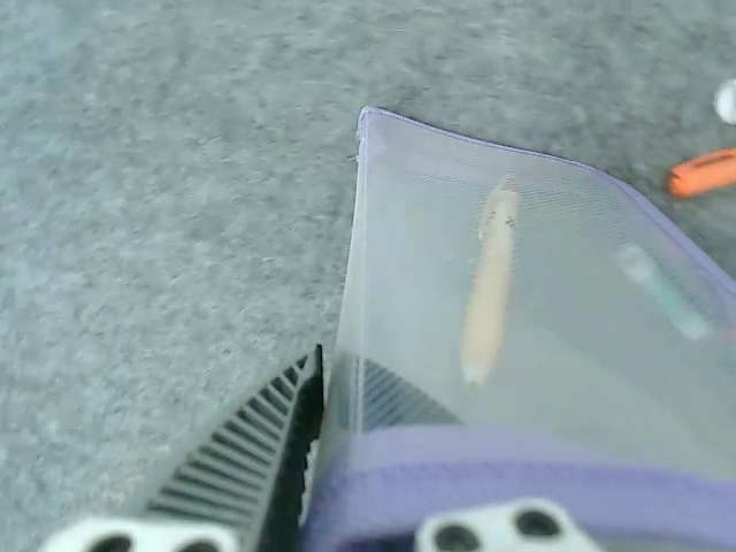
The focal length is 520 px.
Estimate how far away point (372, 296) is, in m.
0.187
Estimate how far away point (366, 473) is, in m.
0.080
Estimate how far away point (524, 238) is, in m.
0.194
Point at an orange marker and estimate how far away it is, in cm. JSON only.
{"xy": [711, 171], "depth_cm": 24.6}
